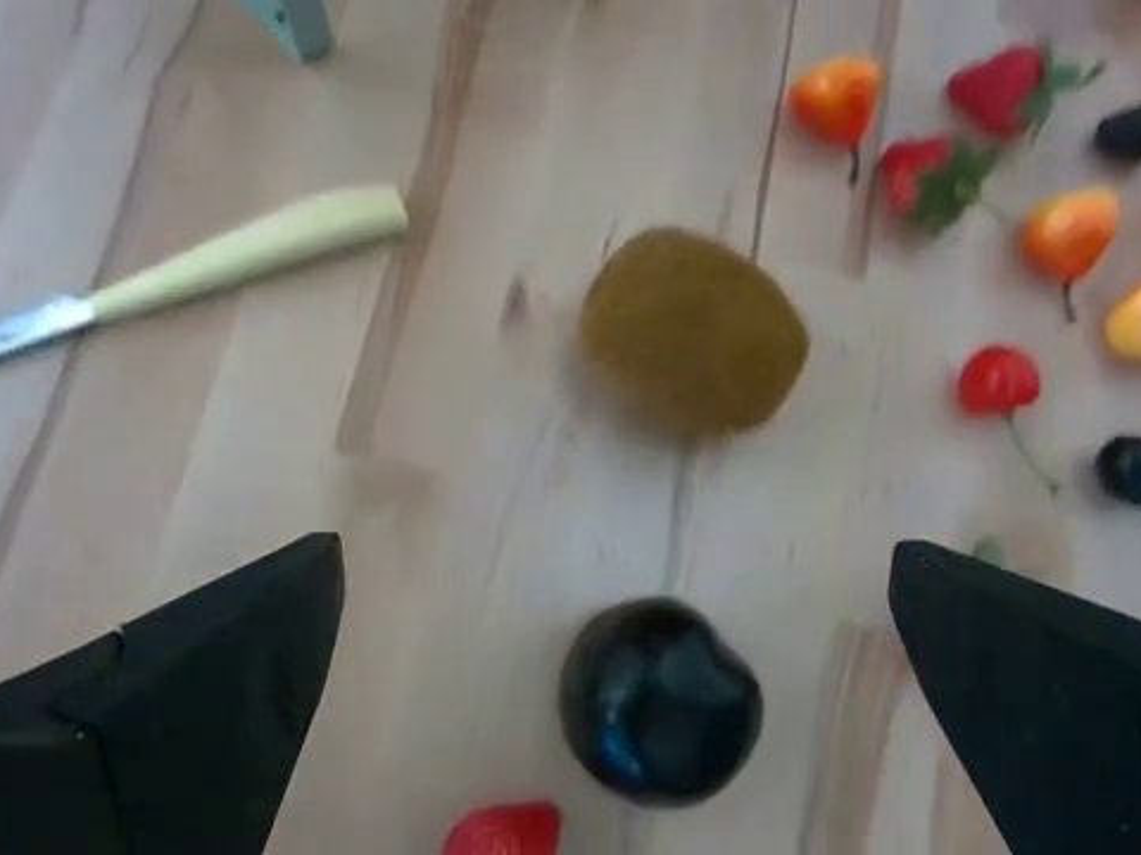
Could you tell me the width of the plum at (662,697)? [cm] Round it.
6 cm
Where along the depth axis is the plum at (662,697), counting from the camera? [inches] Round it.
8 in
